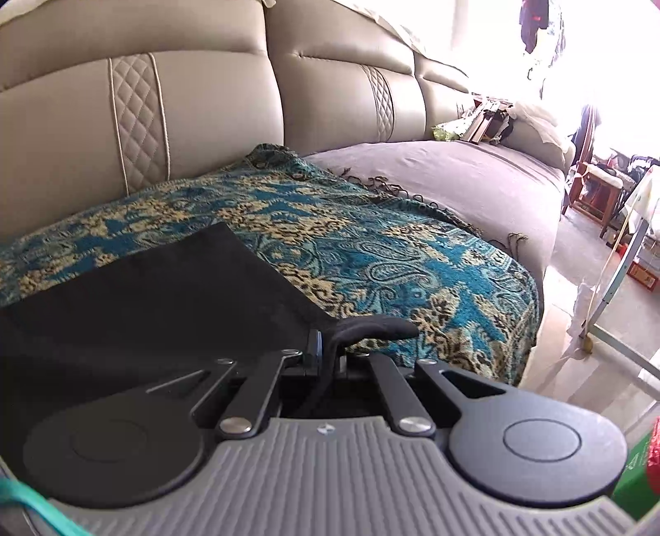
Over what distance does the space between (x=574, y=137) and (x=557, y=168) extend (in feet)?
4.455

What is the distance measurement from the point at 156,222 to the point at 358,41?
0.751m

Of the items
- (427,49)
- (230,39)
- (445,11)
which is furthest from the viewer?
(445,11)

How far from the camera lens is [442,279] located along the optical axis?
0.879 ft

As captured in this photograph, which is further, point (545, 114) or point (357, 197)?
point (545, 114)

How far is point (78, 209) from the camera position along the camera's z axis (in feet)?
1.159

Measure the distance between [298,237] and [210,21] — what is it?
508mm

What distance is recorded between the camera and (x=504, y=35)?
1374mm

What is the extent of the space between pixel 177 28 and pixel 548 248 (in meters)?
0.760

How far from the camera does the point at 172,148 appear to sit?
0.432 metres

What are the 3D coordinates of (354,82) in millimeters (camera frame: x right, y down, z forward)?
(74, -470, 705)

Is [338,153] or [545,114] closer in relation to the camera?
[338,153]

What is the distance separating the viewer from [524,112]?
3.445 feet

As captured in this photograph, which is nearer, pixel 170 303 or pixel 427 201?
pixel 170 303

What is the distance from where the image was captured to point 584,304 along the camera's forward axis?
1.096 m

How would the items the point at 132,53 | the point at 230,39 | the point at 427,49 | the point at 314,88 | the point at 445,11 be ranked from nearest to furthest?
the point at 132,53 < the point at 230,39 < the point at 314,88 < the point at 427,49 < the point at 445,11

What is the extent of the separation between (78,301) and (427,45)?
4.360 ft

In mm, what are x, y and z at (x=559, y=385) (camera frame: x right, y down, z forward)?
(764, 402, 740)

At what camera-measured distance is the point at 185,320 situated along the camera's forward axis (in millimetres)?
180

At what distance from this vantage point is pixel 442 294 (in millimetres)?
250

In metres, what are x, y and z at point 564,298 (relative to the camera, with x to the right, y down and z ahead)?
(1.135, 0.171, 1.148)

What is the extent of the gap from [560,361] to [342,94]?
3.653ft

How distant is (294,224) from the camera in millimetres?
309
